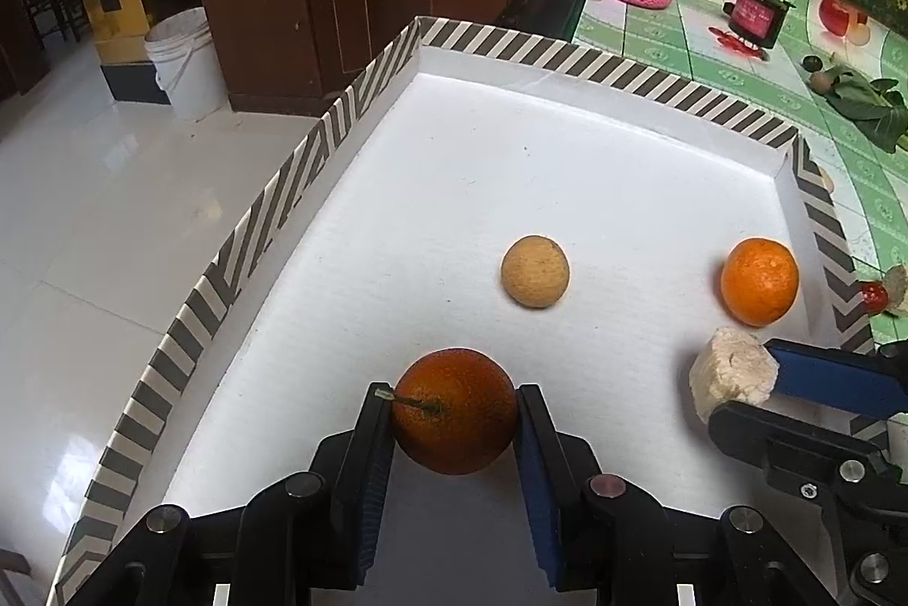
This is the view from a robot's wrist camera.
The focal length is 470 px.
How far does the camera sit from the small dark box? Round it.
14 in.

How wide is the dark orange @ (455, 420), for grasping purposes? Round it.
1 in.

gripper aperture needed for the tan round fruit? Round it.
1 in.

Quick check: how far is the bright orange @ (758, 280) from the dark orange @ (455, 420)? Round it.
5 in.

How far back from the lens is the white tray? Round it.
9 in.

